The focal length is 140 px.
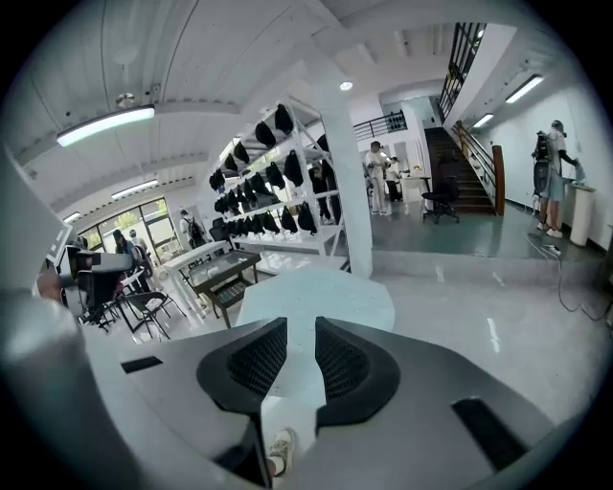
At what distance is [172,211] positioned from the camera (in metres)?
3.679

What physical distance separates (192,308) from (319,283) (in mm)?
2272

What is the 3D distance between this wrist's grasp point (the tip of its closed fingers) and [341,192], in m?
1.487

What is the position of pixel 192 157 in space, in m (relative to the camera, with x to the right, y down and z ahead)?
(-2.703, -2.208, 2.713)

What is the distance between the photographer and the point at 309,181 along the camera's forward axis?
3.552 ft

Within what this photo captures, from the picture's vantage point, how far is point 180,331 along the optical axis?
136.5cm

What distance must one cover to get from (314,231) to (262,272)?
4.756 feet

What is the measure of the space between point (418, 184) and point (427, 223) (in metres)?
0.915

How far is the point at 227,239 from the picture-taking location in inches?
102.29

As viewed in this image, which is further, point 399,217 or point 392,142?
point 392,142

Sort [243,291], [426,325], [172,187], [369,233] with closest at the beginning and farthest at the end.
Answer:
[426,325], [243,291], [369,233], [172,187]

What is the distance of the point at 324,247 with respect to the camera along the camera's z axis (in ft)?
4.107

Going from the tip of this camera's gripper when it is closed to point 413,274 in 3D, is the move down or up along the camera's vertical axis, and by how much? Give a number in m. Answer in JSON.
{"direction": "down", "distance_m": 0.246}

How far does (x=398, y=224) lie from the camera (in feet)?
7.289

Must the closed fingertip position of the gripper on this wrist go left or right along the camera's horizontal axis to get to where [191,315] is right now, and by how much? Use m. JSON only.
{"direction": "left", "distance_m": 1.601}

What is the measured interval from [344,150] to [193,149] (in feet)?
11.328

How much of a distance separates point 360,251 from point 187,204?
533.4cm

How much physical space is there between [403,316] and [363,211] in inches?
41.74

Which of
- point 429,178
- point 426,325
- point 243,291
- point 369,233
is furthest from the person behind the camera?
point 429,178

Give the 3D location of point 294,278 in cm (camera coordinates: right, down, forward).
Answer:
(-4.6, 15.9, 73.8)

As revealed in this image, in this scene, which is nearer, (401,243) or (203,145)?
(401,243)

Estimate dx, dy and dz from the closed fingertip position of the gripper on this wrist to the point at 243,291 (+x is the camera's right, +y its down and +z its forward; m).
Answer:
(-0.563, 0.370, 1.198)

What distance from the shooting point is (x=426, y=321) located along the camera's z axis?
864 millimetres

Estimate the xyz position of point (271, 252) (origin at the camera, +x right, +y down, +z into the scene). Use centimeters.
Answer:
(-64.6, 9.9, 290.6)

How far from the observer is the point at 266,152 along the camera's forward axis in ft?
6.375

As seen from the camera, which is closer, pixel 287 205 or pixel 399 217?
pixel 287 205

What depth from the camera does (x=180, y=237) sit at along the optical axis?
399.0 cm
